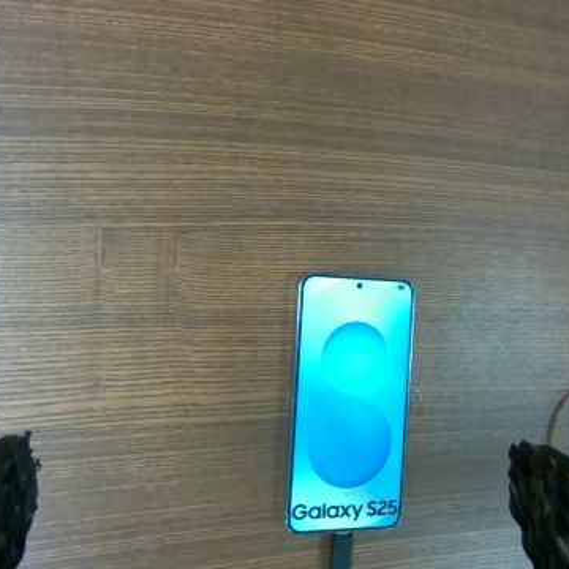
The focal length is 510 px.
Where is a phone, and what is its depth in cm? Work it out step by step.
Location: (354, 308)
Edges: (344, 530), (357, 276)
Size in the image = sqrt((357 - 344)^2 + (530 - 276)^2) = 254 px
Real size: about 14.5 cm
Depth = focal length * real size / size in the image = 510 * 14.5 / 254 = 29.1 cm
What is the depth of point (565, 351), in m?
0.342
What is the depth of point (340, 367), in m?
0.291
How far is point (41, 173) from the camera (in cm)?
25.8
